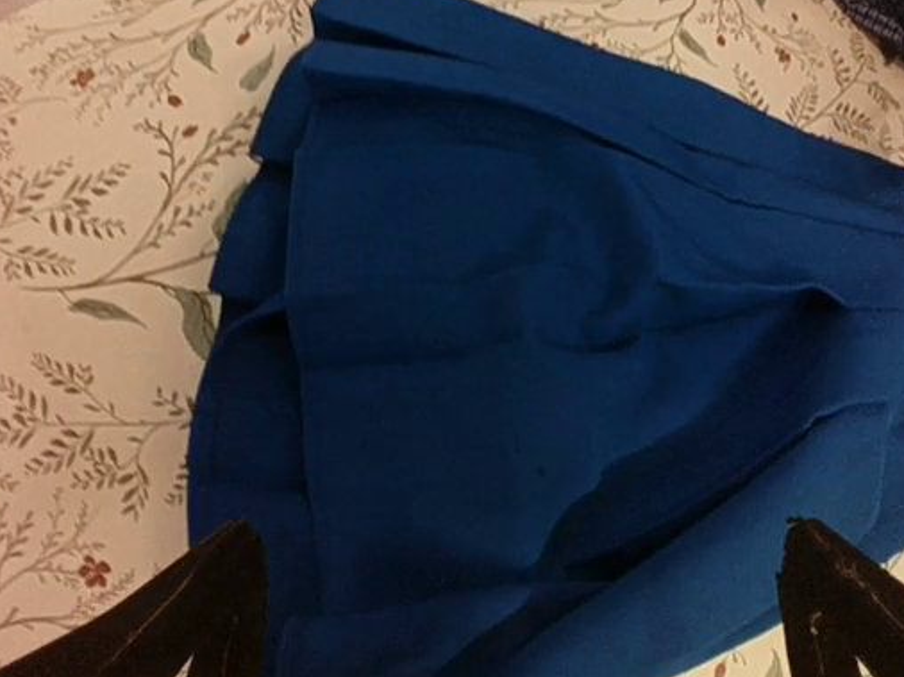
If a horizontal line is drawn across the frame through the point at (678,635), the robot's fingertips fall above it.
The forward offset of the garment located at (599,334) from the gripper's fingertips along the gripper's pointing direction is 125 millimetres.
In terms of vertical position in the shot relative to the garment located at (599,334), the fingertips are further down.
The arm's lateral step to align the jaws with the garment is 28 millimetres right.
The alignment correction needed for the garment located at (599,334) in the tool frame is 28 millimetres right and 35 millimetres down.
